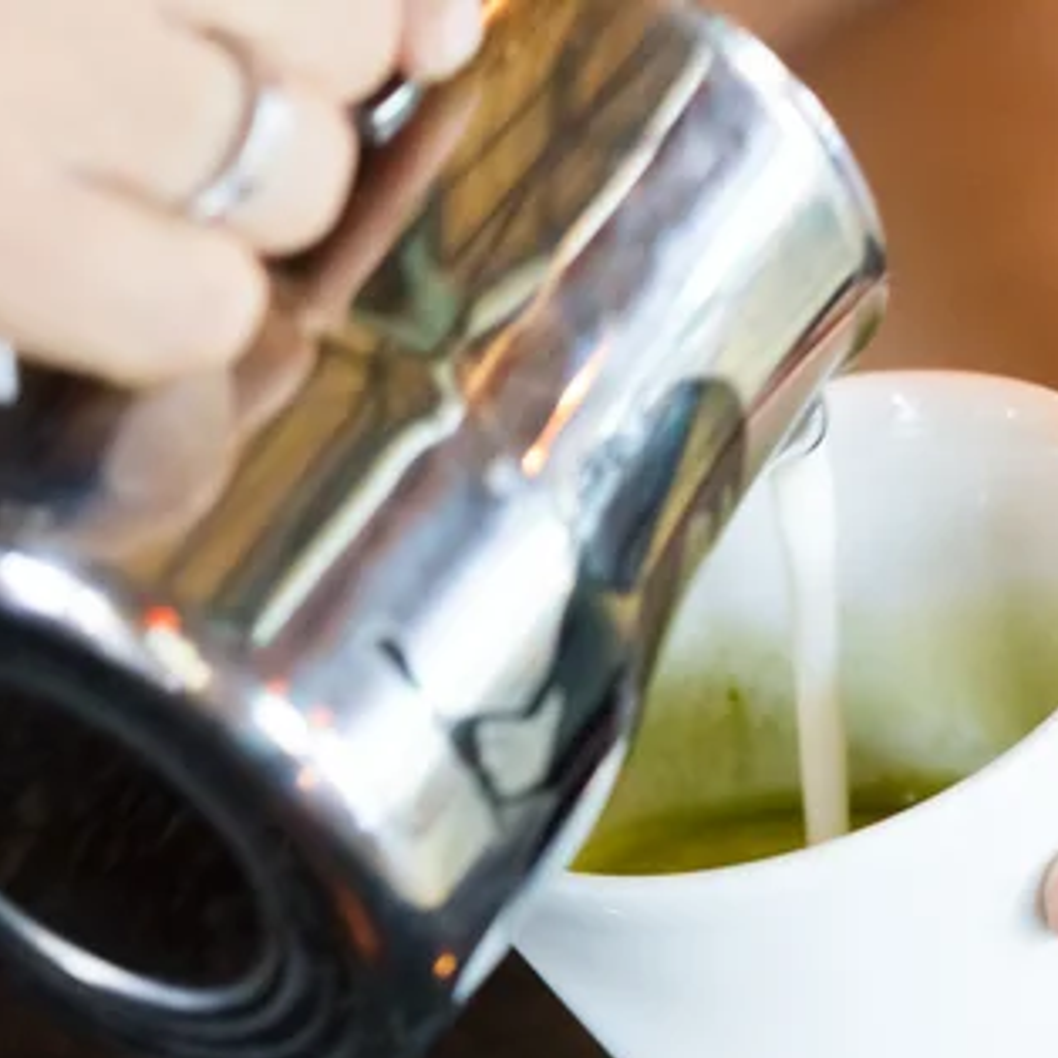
Q: I'd like the real length of the ring on finger seen at <247, 143>, please. In millimetres, please.
A: 16 millimeters
Q: what is distance of the white ceramic cup seen at <924, 908> to the camera
In millimetres, please.
A: 438 millimeters
Q: What is the direct line distance between the ring on finger seen at <247, 143> and the white ceramic cup seen at <924, 908>? In millimetres, please.
A: 125 millimeters
